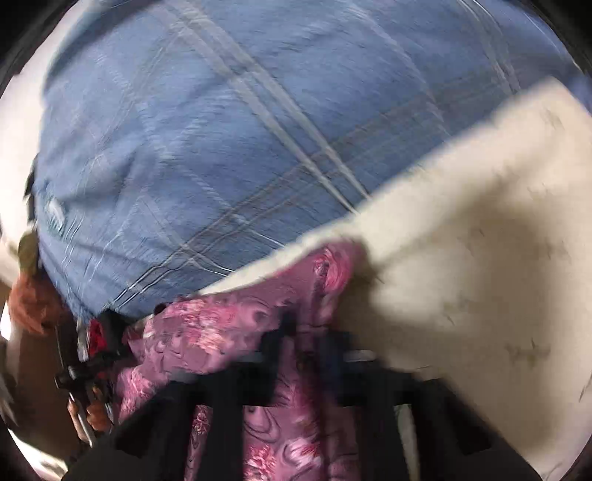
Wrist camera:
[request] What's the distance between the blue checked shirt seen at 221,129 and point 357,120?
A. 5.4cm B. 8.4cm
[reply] B
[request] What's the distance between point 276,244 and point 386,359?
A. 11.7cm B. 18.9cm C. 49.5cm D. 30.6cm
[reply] A
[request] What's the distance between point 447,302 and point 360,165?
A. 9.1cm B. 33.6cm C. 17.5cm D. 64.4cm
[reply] A
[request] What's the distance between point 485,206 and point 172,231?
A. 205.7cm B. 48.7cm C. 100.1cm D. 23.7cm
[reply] D
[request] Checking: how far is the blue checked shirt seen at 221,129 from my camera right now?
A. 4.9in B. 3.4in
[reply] A
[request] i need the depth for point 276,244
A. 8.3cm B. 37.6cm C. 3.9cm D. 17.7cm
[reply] D
